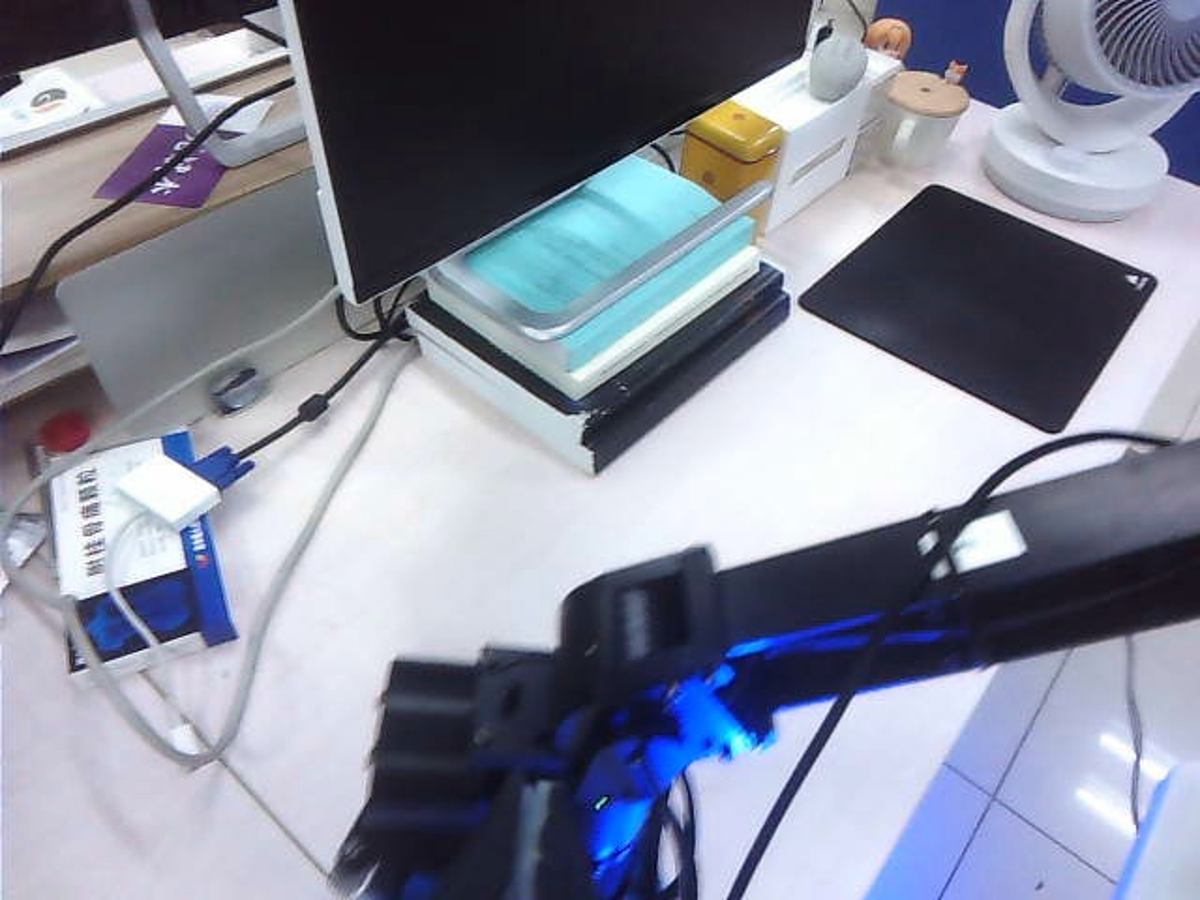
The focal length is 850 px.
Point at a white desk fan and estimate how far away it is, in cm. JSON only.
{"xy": [1097, 85], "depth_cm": 83.3}
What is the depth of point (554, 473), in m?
0.69
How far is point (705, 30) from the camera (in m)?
0.66
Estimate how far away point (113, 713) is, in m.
0.54
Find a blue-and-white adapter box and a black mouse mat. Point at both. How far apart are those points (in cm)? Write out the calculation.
Blue-and-white adapter box: pixel (132, 552), depth: about 58.5 cm
Black mouse mat: pixel (985, 289), depth: about 88.8 cm
Gap in the image plane: about 75.3 cm
Depth gap = 88.8 - 58.5 = 30.3 cm
Total distance = sqrt(gap in the image plane^2 + depth gap^2) = sqrt(75.3^2 + 30.3^2) = 81.2 cm
